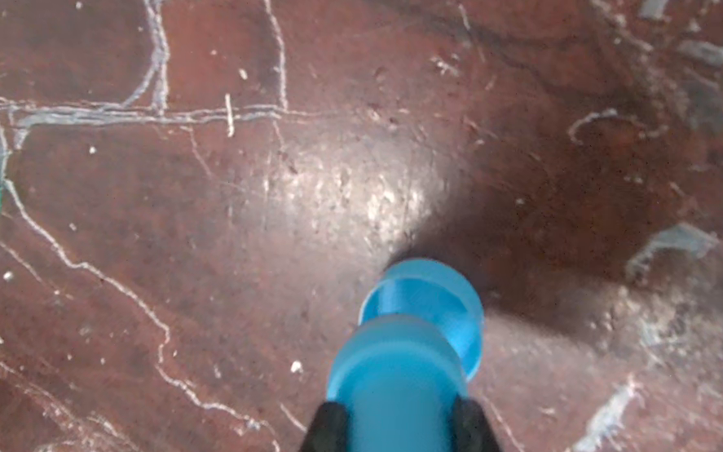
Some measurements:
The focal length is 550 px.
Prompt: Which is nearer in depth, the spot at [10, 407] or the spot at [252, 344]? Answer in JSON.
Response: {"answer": "spot at [252, 344]"}

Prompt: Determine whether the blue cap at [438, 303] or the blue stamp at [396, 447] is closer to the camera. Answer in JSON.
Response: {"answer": "blue stamp"}

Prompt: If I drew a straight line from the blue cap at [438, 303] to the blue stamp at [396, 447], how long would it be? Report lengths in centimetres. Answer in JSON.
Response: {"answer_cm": 3.4}

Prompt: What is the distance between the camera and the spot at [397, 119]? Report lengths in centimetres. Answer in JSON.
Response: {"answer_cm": 11.2}

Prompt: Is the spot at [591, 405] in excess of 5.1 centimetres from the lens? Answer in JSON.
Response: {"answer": true}

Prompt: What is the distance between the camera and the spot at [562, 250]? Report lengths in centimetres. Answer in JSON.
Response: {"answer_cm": 11.2}

